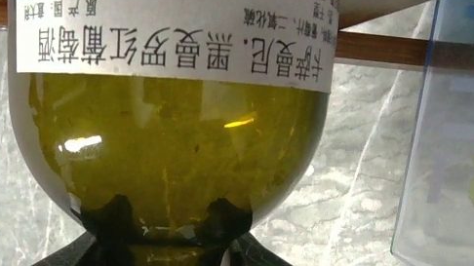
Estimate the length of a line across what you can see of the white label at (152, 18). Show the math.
Actual span ≈ 6.5 cm
Edges: (15, 10), (336, 31)
Span in pixels = √((336 - 15)² + (31 - 10)²) = 322 px
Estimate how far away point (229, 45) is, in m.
0.075
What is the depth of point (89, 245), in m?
0.108
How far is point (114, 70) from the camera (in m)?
0.076
